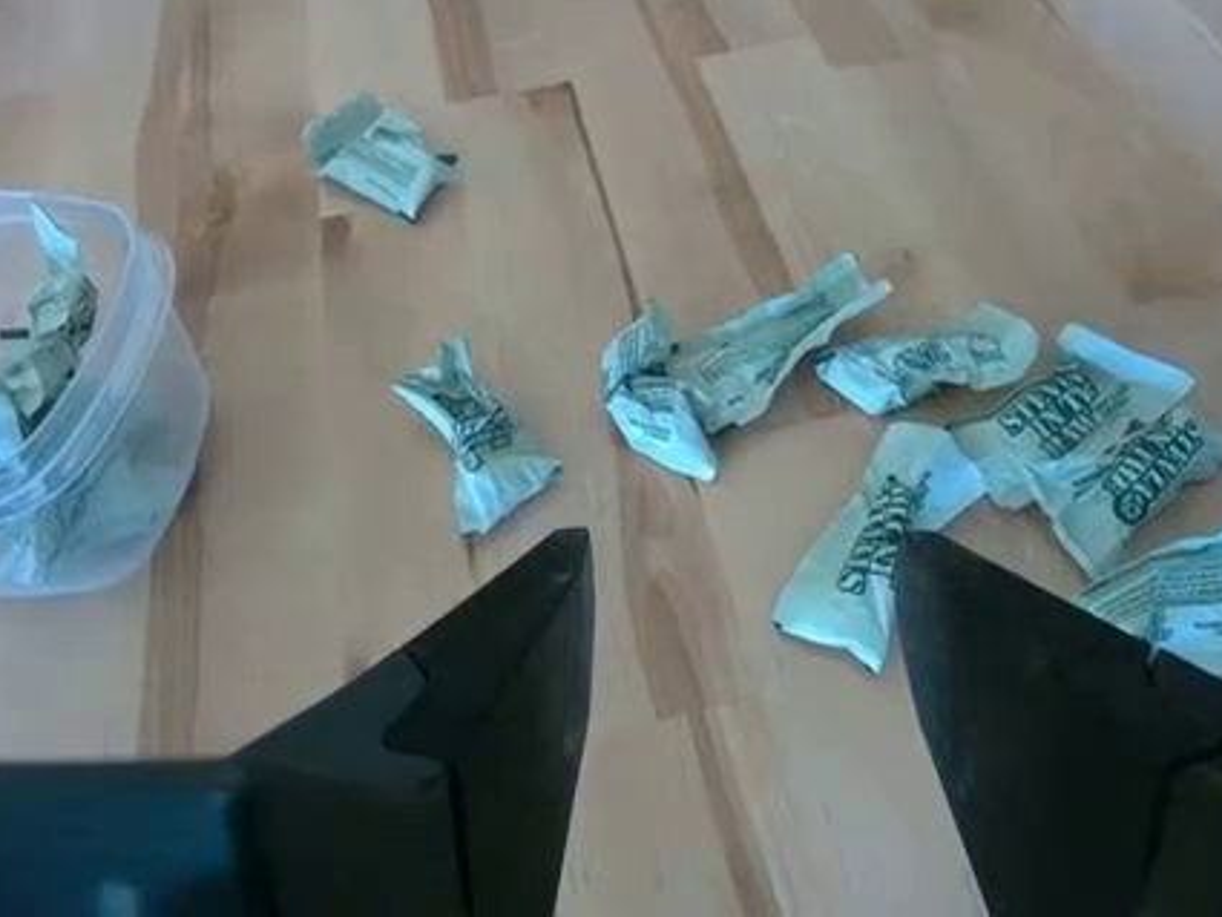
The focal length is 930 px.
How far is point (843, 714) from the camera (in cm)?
19.6
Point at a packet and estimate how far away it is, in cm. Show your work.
Pixel: (921, 487)
Edges: (823, 646), (944, 431)
Size in the image = √((944 − 823)² + (646 − 431)²) = 247 px
True size ≈ 5.8 cm
Depth = focal length × true size / size in the image = 930 × 5.8 / 247 = 21.8 cm
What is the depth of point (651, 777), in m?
0.189
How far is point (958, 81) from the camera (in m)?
0.313
